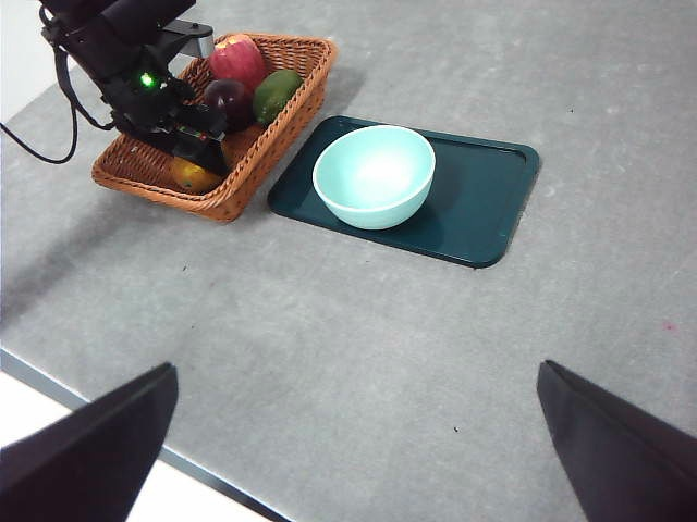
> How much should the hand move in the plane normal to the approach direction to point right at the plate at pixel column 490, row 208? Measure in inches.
right 5.2 in; down 2.2 in
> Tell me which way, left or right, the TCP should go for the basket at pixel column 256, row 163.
left
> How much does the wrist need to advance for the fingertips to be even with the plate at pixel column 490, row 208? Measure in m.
0.368 m
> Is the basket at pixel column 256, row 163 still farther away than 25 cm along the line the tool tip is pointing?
yes
